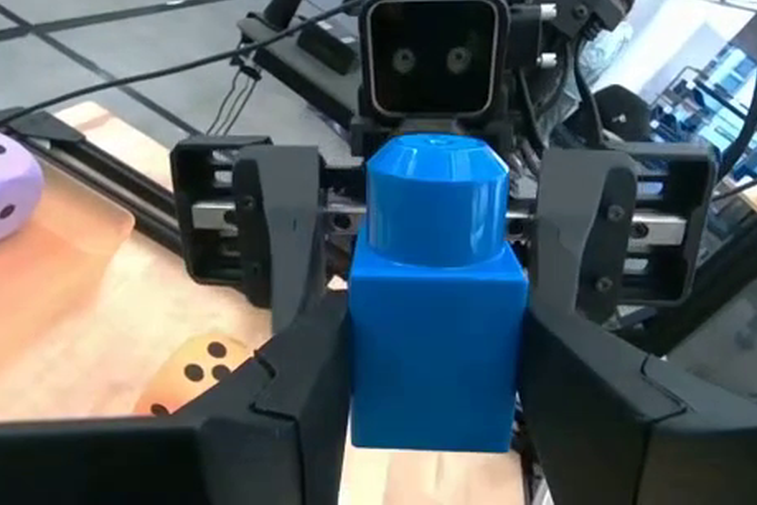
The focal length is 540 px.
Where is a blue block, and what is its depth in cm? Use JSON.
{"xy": [437, 283], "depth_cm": 9.2}
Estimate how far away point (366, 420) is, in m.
0.10
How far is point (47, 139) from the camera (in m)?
0.61
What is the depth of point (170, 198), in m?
0.66
